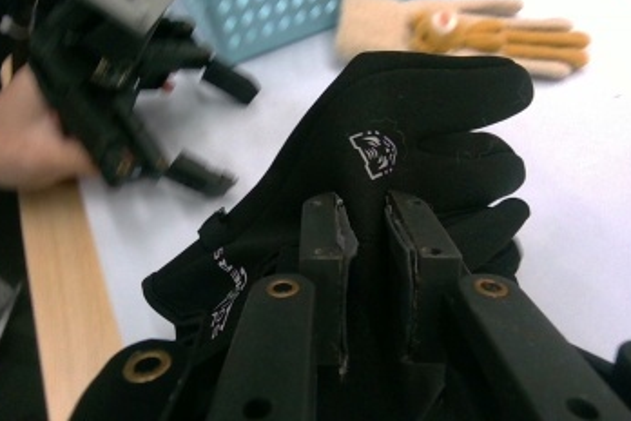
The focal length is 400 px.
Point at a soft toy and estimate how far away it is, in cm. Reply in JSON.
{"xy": [379, 19], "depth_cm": 31.8}
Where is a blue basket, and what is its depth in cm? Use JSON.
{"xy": [252, 17], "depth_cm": 31.6}
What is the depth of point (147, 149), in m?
0.22
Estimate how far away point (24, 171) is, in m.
0.25
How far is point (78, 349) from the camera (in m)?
0.23
